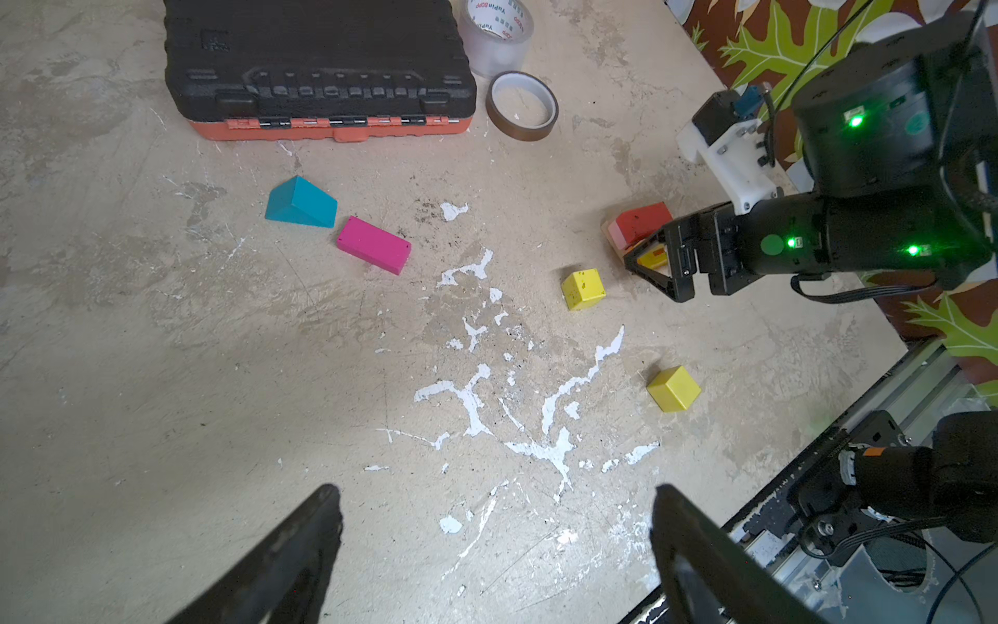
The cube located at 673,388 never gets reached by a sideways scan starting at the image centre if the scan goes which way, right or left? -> Left.
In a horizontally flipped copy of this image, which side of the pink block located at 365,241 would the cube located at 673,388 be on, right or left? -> Left.
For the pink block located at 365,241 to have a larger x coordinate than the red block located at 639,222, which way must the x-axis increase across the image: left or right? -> Left.
